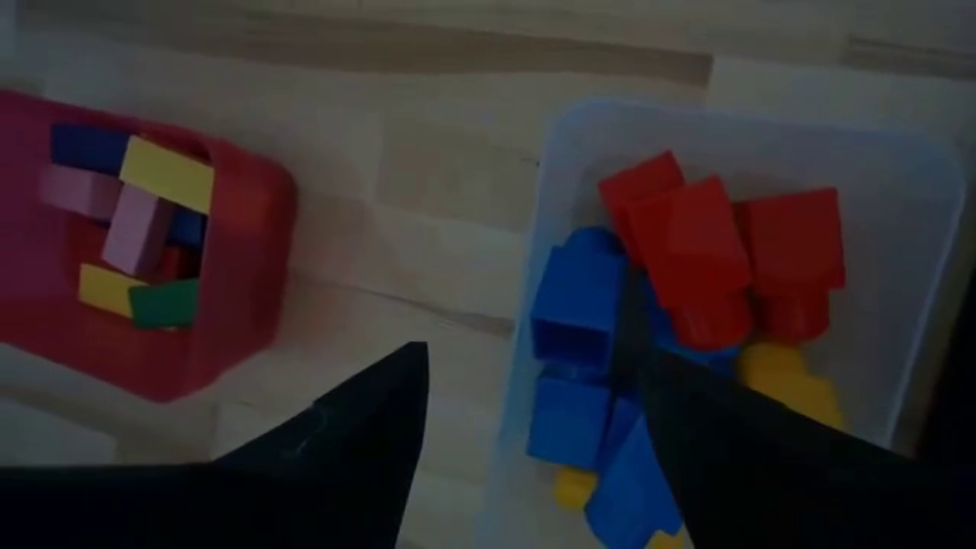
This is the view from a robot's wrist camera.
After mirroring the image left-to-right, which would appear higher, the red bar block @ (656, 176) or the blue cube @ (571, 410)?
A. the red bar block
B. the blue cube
A.
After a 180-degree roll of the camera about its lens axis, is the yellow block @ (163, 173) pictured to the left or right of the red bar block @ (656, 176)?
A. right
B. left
A.
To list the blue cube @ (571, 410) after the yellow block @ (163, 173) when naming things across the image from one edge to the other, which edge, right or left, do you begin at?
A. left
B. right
A.
